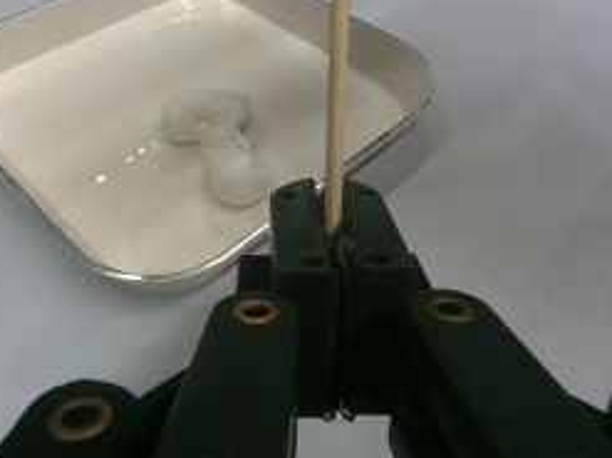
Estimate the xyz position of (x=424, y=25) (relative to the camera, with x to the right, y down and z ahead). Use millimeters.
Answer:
(58, -99, 262)

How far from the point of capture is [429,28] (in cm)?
26.0

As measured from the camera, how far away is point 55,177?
7.18 inches

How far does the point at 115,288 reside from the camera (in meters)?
0.159

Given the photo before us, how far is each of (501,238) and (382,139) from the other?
0.051m

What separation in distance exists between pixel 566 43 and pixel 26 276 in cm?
25.5

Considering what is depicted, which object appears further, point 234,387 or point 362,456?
point 362,456

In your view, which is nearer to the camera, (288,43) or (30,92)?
(30,92)

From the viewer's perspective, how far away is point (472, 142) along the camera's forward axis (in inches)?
8.36

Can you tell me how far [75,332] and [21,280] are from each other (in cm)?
2.7

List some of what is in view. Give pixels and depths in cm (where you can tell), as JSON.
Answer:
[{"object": "white square tray", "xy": [117, 85], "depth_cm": 21.5}, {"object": "thin wooden skewer", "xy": [340, 60]}]

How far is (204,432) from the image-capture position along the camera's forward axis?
5.3 cm

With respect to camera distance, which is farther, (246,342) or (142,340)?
(142,340)

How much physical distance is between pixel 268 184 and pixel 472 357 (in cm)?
13.1

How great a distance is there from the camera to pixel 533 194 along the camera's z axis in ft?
0.648

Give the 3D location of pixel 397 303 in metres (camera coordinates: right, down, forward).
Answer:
(0.013, 0.010, 0.077)

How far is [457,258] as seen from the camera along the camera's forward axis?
0.581ft

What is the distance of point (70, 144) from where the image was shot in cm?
19.2
